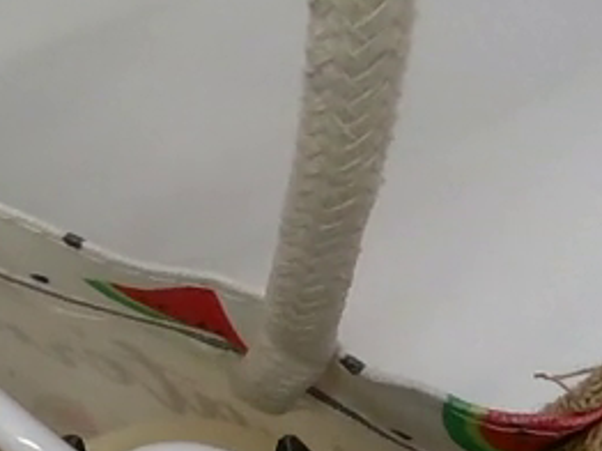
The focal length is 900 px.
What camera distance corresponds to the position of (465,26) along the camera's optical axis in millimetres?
369

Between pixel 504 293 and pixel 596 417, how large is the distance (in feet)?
0.577

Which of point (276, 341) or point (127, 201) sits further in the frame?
point (127, 201)

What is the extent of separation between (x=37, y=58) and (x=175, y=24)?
0.179ft

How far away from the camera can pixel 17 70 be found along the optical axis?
0.339m

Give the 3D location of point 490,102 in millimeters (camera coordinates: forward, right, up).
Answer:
(351, 69, 44)

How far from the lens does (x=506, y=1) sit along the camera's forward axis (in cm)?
37.7

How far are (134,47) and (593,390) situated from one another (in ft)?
0.831

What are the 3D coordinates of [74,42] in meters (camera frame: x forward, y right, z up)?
(0.347, -0.087, 0.069)

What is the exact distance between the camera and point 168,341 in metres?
0.163

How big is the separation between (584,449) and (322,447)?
50 millimetres

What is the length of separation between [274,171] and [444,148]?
6.3cm

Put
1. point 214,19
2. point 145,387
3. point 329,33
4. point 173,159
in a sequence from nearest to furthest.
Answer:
1. point 329,33
2. point 145,387
3. point 173,159
4. point 214,19

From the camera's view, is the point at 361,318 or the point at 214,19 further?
the point at 214,19

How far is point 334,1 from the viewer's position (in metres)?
0.092

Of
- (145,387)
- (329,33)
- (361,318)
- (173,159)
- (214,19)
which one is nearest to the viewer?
(329,33)

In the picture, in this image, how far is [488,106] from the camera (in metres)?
0.350

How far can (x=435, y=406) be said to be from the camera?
14.0 centimetres

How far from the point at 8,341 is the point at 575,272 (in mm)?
198

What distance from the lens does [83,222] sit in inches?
12.14

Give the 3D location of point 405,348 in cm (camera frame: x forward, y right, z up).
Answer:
(29.7, 3.4, -4.1)

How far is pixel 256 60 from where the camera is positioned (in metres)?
0.351

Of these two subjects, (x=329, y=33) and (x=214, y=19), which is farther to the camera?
(x=214, y=19)
